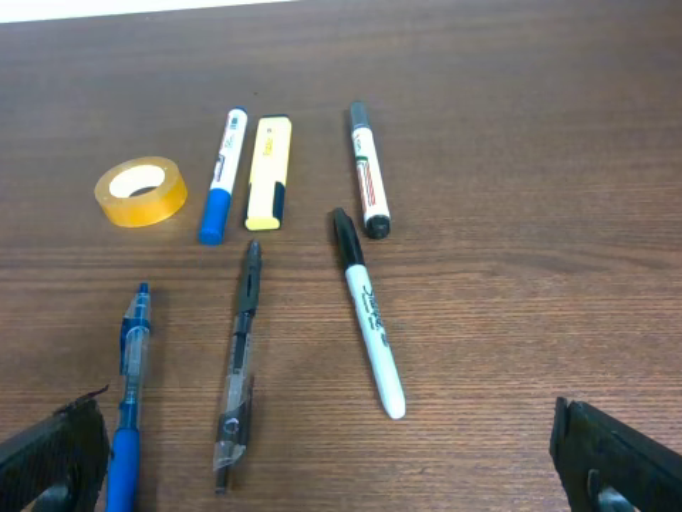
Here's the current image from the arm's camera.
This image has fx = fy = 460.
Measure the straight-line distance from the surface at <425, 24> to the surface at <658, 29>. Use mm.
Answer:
224 mm
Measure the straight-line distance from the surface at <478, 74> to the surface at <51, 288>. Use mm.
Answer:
375 mm
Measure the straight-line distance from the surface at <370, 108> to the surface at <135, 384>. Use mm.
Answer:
276 mm
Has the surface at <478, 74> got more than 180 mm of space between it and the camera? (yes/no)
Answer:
yes
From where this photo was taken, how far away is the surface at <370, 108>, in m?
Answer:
0.386 m
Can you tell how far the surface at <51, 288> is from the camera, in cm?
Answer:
27.9 cm
